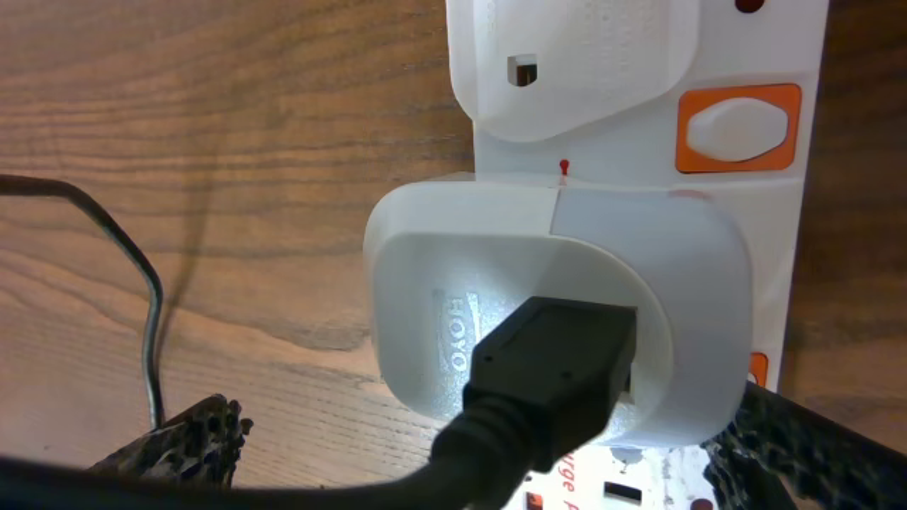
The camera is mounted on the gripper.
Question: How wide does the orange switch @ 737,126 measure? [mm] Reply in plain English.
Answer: The orange switch @ 737,126 is approximately 15 mm in width.

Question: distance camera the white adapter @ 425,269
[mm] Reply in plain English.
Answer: The white adapter @ 425,269 is at a depth of 82 mm.

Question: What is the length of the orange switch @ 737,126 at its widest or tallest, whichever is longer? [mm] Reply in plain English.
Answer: Physically, the orange switch @ 737,126 is about 21 mm in length.

